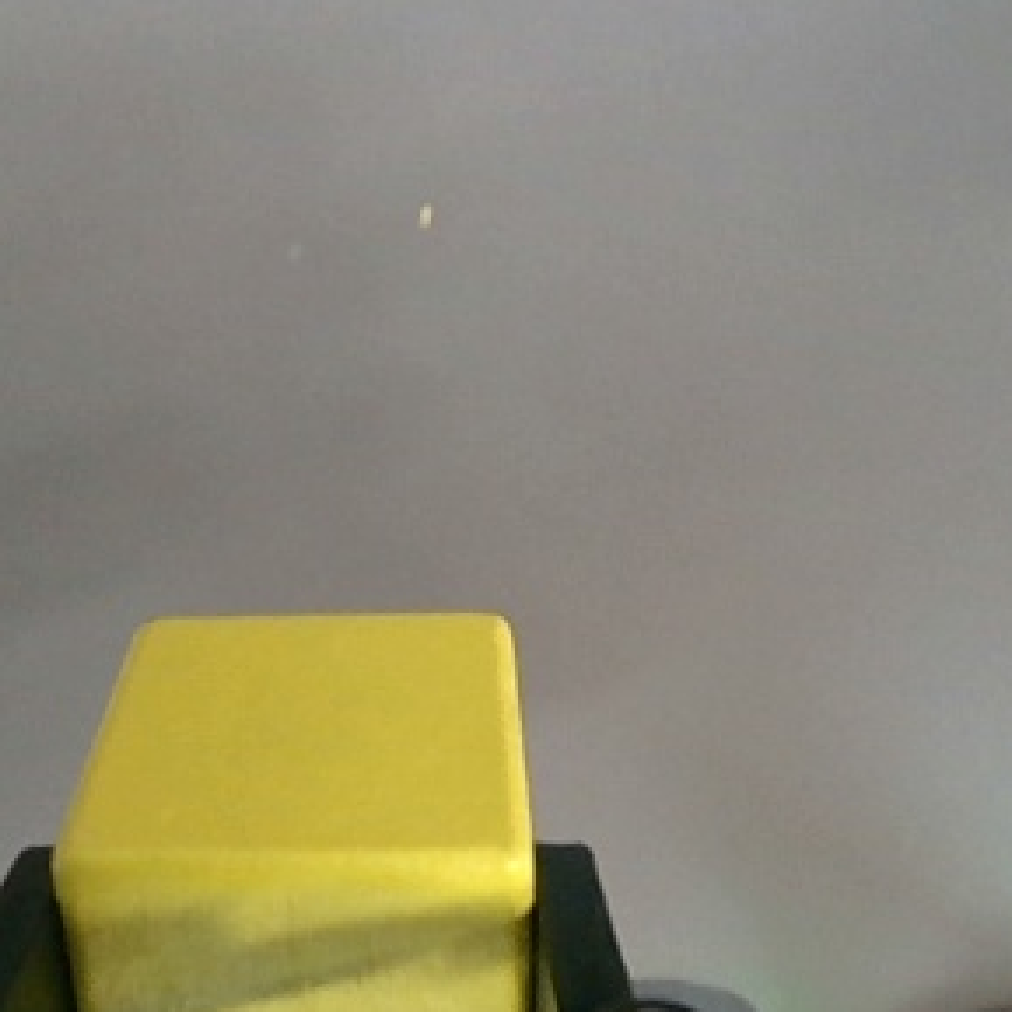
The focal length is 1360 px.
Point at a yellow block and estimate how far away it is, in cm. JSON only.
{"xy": [295, 877], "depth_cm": 13.5}
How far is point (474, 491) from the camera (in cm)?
49.3
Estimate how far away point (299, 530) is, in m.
0.492
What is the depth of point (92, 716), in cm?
51.2
